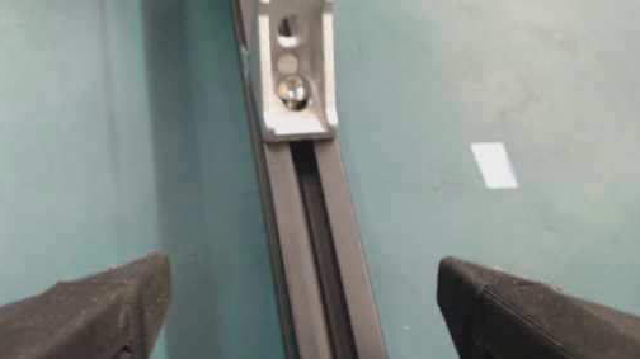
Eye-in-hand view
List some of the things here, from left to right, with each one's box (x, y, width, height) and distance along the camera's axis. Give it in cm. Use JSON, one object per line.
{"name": "metal screw", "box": [277, 74, 33, 36], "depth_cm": 20.9}
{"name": "white tape piece", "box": [471, 142, 47, 47], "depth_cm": 25.8}

